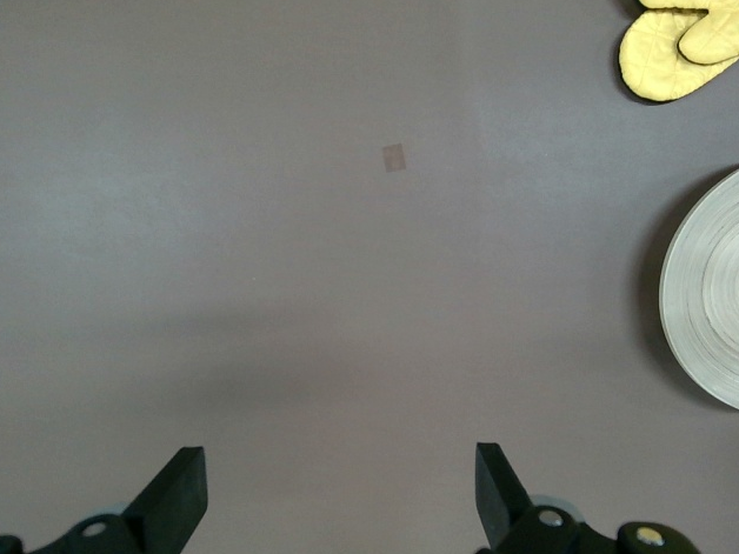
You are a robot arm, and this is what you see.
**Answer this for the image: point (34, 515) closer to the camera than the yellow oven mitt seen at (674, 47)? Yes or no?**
No

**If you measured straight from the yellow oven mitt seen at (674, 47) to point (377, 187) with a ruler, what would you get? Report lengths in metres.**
Around 0.356 m.

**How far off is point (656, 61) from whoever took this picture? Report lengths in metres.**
Close to 0.493 m.

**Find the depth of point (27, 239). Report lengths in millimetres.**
Looks like 561 mm.

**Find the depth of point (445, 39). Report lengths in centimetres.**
It's 51.6 cm away.

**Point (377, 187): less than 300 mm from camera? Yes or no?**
No

